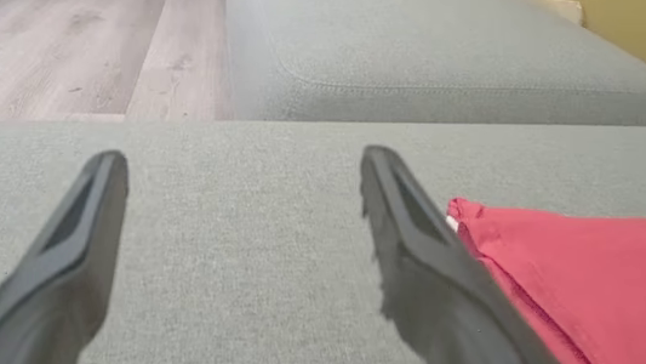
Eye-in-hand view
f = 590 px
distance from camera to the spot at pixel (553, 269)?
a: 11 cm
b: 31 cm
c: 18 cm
b: 31 cm

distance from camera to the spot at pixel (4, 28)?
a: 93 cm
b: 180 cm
b: 180 cm

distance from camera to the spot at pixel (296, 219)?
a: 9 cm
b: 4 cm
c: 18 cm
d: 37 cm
d: 37 cm

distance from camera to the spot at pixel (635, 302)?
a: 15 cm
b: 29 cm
b: 29 cm

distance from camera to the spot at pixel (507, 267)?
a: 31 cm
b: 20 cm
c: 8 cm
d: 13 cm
a: 31 cm

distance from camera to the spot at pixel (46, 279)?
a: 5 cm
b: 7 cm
b: 7 cm

